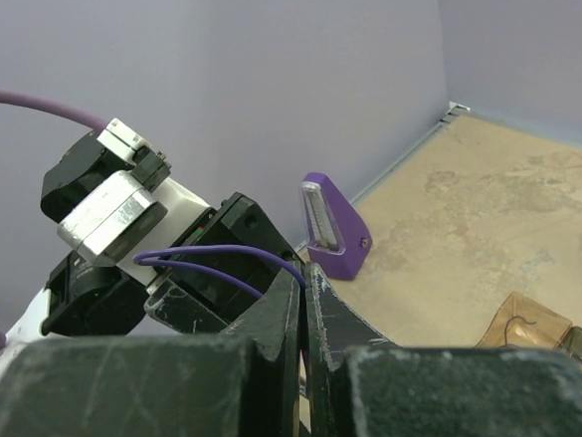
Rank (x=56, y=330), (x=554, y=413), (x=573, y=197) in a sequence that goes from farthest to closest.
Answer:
(x=573, y=197), (x=56, y=330), (x=554, y=413)

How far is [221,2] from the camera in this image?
0.58 m

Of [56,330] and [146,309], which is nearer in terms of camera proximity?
[146,309]

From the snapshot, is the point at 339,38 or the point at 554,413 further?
the point at 339,38

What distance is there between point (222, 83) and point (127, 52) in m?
0.14

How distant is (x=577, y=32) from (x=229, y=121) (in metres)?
0.60

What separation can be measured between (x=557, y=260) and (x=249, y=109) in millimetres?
560

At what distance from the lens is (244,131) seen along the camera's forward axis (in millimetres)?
688

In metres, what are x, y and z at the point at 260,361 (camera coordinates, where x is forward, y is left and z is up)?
(0.041, 0.003, -0.015)

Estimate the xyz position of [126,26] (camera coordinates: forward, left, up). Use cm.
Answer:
(52.7, 21.7, 25.5)

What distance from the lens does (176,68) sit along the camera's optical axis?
58.3 cm

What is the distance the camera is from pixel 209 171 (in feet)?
2.25

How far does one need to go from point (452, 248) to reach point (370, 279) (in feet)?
0.51

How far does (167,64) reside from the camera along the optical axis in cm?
57.4

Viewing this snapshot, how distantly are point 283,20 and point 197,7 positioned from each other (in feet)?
0.47

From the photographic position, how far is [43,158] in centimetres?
54.8

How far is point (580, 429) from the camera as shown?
1.09 inches

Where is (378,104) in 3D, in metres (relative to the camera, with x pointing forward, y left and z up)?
(0.835, -0.188, 0.245)

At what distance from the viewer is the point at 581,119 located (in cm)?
71.2

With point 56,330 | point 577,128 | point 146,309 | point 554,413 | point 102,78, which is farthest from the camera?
point 577,128

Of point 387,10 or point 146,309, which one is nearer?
point 146,309

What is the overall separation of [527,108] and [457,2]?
26.0 centimetres

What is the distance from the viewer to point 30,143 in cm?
53.2
